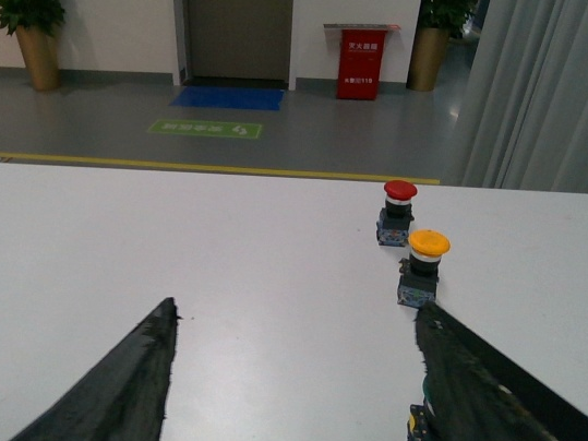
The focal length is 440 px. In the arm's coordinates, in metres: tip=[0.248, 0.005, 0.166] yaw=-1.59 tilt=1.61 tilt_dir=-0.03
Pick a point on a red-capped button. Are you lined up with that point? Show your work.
Red-capped button: pixel (397, 211)
Where the gripper would land if lowered vertically: below the picture
Error right in the picture ≈ 0.153 m
Error up in the picture ≈ 0.367 m
Picture right, in the arm's axes = (cos(yaw), sin(yaw)) = (cos(-1.59), sin(-1.59)) = (-0.019, -1.000)
Picture up, in the arm's axes = (-sin(yaw), cos(yaw)) = (1.000, -0.019)
Move = error right * picture right + error up * picture up = 0.153 * (-0.019, -1.000) + 0.367 * (1.000, -0.019) = (0.364, -0.160) m
Goal = tip + move = (0.248, 0.005) + (0.364, -0.160) = (0.612, -0.155) m
Distance to move = sqrt(0.364^2 + (-0.160)^2) = 0.398 m
Lined up (within 0.02 m)? 0.398 >= 0.02, so no
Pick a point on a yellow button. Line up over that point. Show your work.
Yellow button: pixel (427, 264)
Where the gripper would land if lowered vertically: below the picture
Error right in the picture ≈ 0.149 m
Error up in the picture ≈ 0.258 m
Picture right, in the arm's axes = (cos(yaw), sin(yaw)) = (cos(-1.59), sin(-1.59)) = (-0.019, -1.000)
Picture up, in the arm's axes = (-sin(yaw), cos(yaw)) = (1.000, -0.019)
Move = error right * picture right + error up * picture up = 0.149 * (-0.019, -1.000) + 0.258 * (1.000, -0.019) = (0.255, -0.154) m
Goal = tip + move = (0.248, 0.005) + (0.255, -0.154) = (0.503, -0.149) m
Distance to move = sqrt(0.255^2 + (-0.154)^2) = 0.298 m
Lined up before the move (within 0.02 m)? 0.298 >= 0.02, so no
